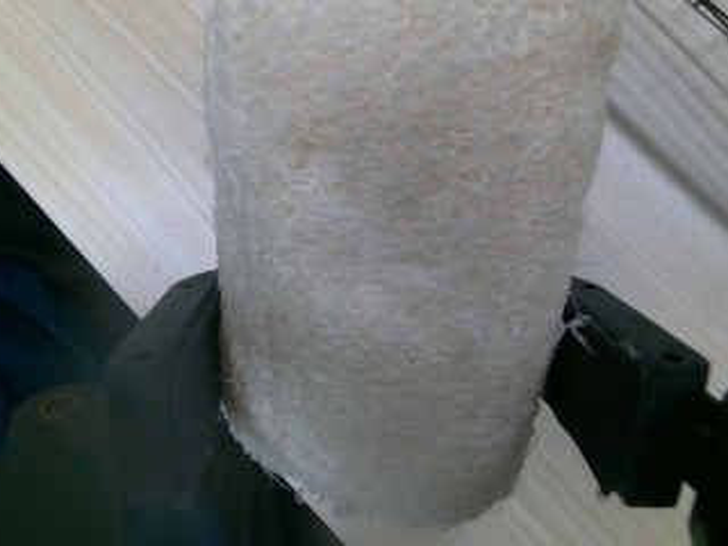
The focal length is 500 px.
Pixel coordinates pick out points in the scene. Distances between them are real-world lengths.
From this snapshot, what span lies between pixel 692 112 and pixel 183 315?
15.2 cm

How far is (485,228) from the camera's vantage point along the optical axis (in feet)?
0.200

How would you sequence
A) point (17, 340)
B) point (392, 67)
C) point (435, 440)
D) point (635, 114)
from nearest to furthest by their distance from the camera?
1. point (392, 67)
2. point (435, 440)
3. point (635, 114)
4. point (17, 340)

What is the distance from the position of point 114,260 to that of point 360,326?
0.171 metres

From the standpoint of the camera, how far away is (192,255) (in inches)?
7.62

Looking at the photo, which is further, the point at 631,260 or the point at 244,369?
the point at 631,260

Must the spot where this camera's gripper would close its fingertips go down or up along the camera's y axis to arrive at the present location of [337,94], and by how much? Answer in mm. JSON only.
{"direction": "up", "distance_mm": 26}

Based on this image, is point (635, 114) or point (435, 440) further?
point (635, 114)

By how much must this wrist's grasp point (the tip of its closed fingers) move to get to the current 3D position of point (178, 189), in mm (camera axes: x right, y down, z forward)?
(-75, -39, 77)

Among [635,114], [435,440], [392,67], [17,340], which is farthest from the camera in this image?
[17,340]

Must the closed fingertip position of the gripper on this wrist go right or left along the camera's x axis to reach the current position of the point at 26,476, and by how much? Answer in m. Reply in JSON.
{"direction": "left", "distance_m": 0.039}

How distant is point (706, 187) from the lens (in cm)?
15.1

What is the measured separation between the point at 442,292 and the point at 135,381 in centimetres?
4.3

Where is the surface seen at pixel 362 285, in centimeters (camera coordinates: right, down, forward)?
(0.0, 0.2, 6.4)

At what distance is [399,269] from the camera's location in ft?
0.207

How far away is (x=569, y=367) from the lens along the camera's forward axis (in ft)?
0.292

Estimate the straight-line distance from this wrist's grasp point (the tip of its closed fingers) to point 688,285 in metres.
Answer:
0.107

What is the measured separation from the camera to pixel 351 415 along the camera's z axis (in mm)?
72

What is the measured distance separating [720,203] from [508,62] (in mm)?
132

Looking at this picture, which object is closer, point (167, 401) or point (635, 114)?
point (167, 401)

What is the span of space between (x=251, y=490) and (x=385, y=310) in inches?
9.80

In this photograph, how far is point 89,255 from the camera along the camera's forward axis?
8.03 inches

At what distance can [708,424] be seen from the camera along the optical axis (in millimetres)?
71

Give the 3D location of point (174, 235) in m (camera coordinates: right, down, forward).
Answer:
(-0.076, -0.015, 0.194)

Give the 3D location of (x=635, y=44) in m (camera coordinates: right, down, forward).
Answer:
(0.079, -0.067, 0.148)

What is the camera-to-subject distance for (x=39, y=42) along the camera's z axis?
0.191 m

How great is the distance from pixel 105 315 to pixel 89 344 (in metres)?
0.018
